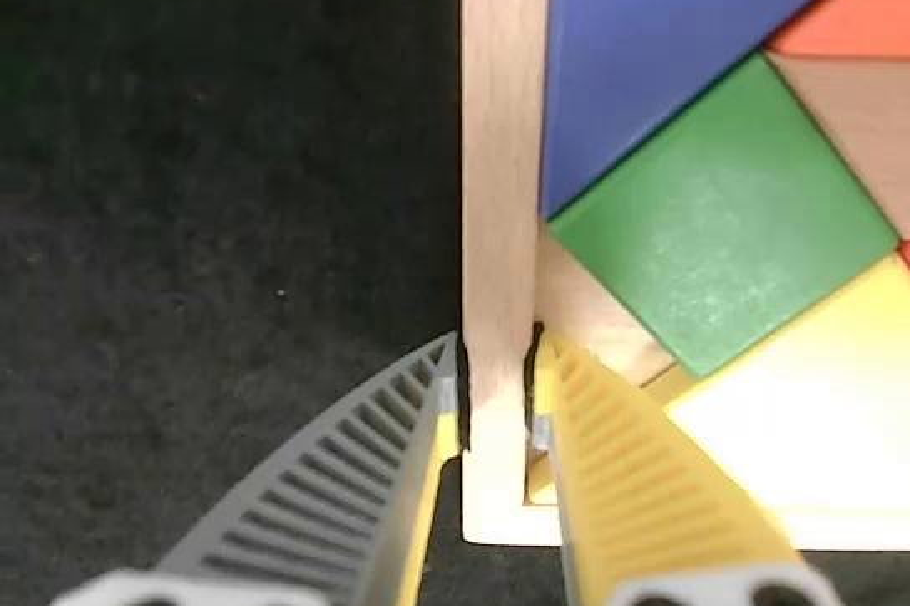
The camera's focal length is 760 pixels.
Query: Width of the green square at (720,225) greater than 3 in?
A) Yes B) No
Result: B) No
